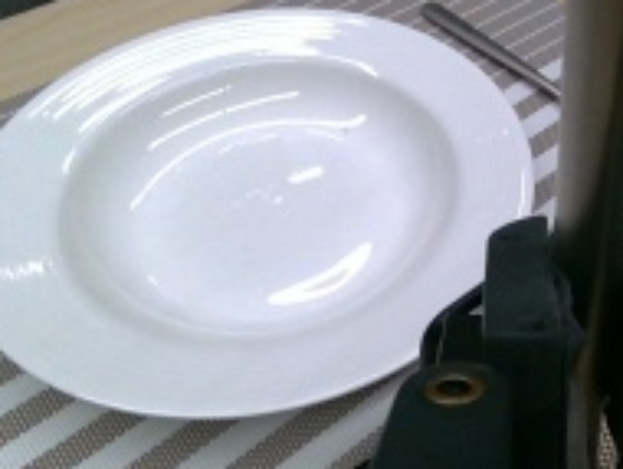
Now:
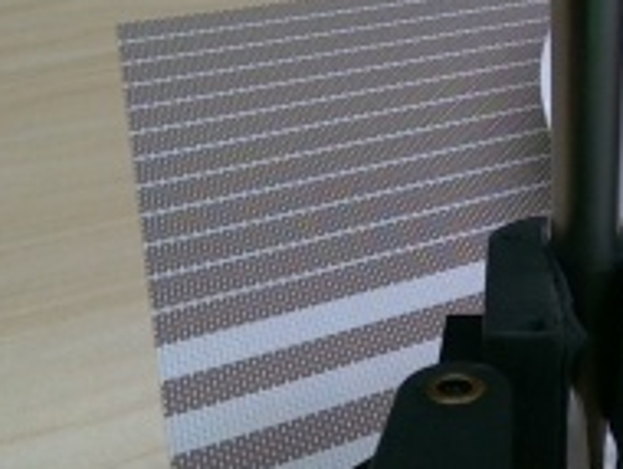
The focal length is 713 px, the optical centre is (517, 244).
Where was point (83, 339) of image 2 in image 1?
out of view
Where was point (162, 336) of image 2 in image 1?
out of view
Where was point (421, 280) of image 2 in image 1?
out of view
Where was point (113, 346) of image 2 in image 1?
out of view
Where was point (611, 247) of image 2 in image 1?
on the gripper
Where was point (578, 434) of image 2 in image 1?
on the gripper
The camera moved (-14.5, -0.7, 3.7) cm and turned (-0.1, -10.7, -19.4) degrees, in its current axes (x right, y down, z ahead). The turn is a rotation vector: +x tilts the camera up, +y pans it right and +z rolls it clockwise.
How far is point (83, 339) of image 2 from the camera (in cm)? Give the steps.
Match in image 1: out of view, so can't triangulate
Depth: about 20.1 cm
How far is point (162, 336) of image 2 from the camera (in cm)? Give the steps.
Match in image 1: out of view, so can't triangulate
Depth: about 20.5 cm
